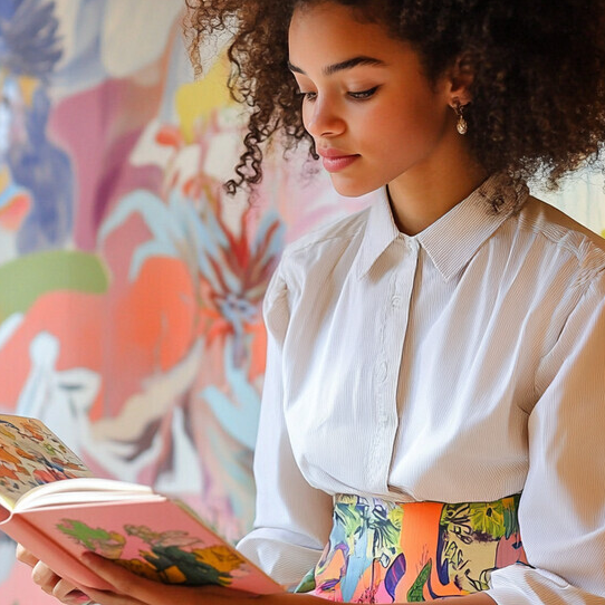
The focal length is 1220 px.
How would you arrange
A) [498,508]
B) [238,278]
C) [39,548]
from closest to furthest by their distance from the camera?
[39,548], [498,508], [238,278]

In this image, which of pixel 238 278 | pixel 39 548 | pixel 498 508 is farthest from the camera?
pixel 238 278

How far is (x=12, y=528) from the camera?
3.82 feet

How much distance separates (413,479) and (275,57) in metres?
0.67

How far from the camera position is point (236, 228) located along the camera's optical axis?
97.2 inches

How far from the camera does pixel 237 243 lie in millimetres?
2470

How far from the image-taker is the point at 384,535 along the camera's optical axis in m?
1.55

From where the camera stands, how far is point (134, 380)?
2.56m

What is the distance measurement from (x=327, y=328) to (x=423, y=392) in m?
0.21

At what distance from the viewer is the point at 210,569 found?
1225 mm

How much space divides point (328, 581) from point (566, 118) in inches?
26.5

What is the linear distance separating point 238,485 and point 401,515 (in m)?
1.00

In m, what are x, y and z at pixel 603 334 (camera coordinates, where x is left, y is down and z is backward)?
(-0.35, 0.04, -1.40)

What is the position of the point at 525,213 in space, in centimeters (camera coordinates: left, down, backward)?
(-29, -11, -156)

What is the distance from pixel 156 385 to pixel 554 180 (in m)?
1.20

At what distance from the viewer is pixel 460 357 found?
4.94 feet

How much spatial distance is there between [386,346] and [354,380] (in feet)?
0.20

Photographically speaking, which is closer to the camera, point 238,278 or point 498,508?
point 498,508

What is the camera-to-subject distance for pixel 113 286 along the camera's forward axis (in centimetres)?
256

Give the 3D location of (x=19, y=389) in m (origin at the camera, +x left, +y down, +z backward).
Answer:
(0.59, 0.18, -2.57)

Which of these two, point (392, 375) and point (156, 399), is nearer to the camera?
point (392, 375)

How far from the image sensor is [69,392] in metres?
2.56

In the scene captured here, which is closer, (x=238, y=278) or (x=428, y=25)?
(x=428, y=25)
